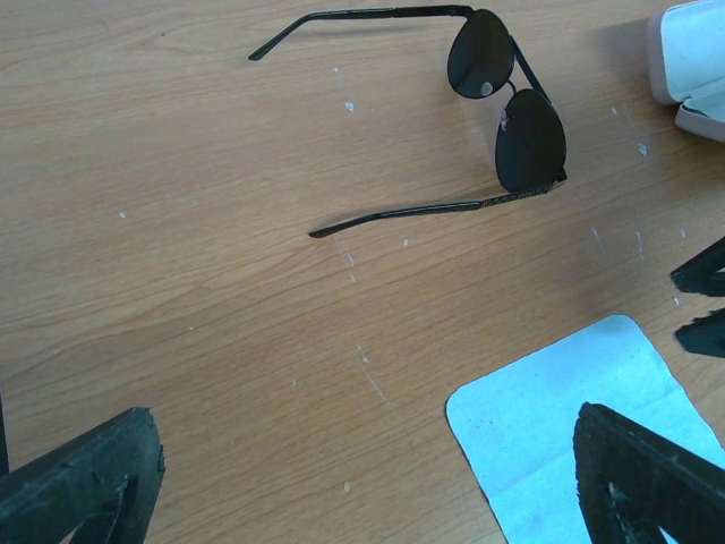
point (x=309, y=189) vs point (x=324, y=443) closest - Point (x=324, y=443)
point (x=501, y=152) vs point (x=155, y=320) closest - Point (x=155, y=320)
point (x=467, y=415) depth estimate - 22.9 cm
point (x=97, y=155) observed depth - 25.9 cm
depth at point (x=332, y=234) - 26.0 cm
